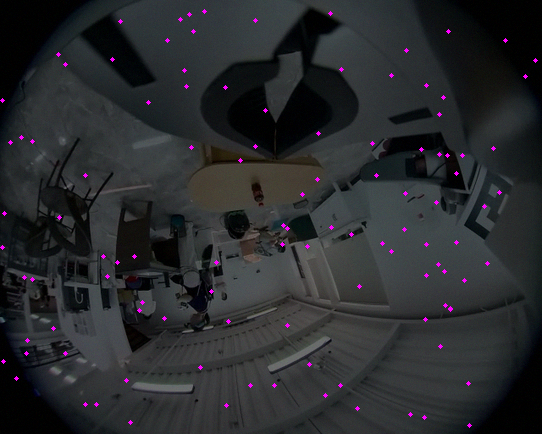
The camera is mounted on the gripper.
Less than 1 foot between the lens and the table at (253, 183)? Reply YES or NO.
NO

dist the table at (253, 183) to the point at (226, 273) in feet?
17.7 feet

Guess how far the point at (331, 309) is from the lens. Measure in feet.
10.1 feet

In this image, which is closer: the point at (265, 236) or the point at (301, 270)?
the point at (265, 236)

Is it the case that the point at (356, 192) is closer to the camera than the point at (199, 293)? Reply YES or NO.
NO

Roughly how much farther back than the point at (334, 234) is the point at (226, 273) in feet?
9.6 feet

